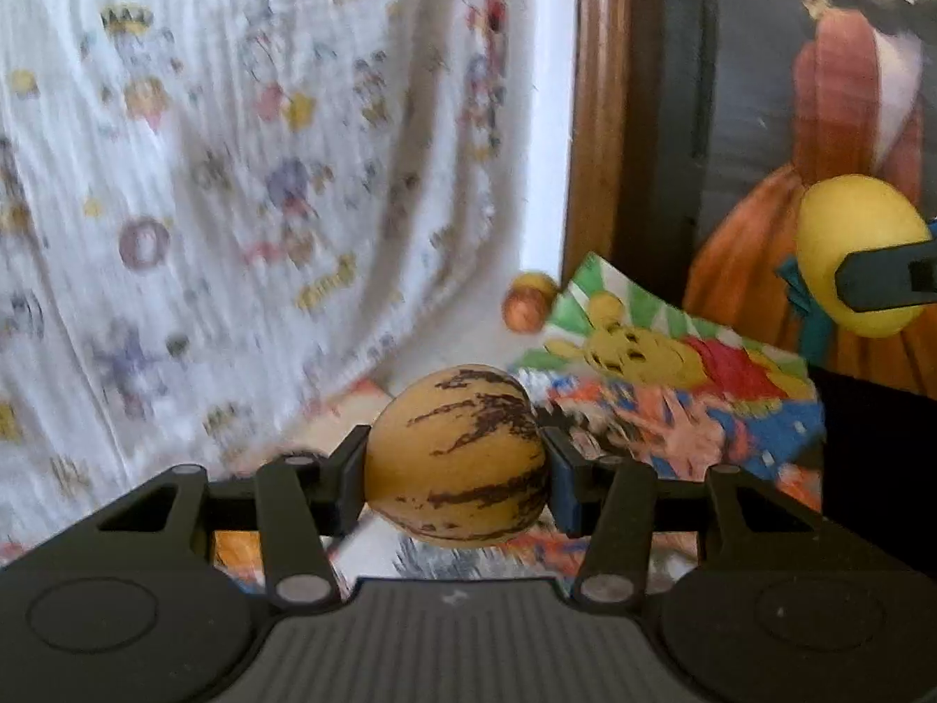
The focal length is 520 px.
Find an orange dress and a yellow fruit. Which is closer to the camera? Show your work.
Orange dress: at (736, 286), depth: about 85.4 cm
Yellow fruit: at (457, 469), depth: about 12.2 cm
Comparison: 12.2 < 85.4
Closer to the camera: yellow fruit
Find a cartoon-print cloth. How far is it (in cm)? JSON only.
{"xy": [197, 93], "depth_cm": 28.9}
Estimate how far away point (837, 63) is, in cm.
60.7
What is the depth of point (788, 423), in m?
0.454
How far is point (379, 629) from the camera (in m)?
0.050
